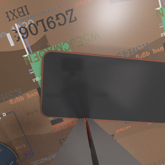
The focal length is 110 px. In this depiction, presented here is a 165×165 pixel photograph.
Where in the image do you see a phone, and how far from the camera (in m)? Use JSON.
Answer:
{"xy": [107, 87], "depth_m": 0.130}

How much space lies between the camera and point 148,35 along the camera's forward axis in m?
0.134

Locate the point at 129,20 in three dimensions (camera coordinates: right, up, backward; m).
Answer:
(0.053, 0.069, -0.129)

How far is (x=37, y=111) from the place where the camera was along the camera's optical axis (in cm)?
13.6

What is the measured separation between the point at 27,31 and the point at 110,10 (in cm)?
9.3

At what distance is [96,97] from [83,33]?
2.87 inches

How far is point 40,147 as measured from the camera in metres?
0.143

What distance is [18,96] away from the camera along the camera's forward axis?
0.430ft

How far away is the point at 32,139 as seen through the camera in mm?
140

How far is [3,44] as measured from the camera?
121 mm

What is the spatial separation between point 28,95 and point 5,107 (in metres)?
0.031

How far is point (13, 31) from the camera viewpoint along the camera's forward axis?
0.395 ft

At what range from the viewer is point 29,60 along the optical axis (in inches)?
4.96

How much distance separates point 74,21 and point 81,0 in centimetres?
2.3

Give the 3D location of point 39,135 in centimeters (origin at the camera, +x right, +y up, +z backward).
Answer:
(-5.4, -6.5, -14.0)
